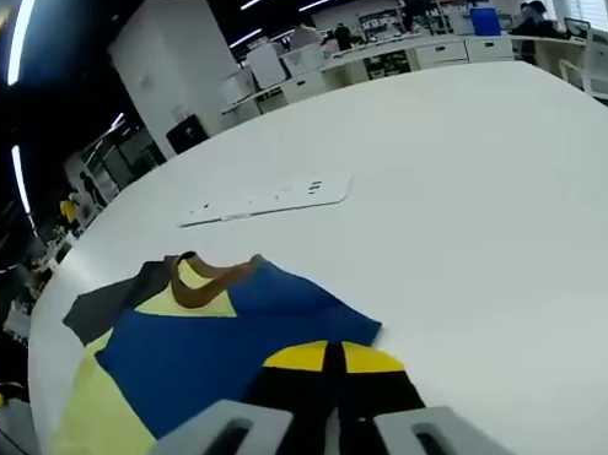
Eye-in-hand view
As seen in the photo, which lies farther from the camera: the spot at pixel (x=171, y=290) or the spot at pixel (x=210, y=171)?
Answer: the spot at pixel (x=210, y=171)
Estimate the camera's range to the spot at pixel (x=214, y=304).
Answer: ~20.2 centimetres
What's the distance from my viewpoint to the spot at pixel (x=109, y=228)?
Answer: ~73.8 centimetres
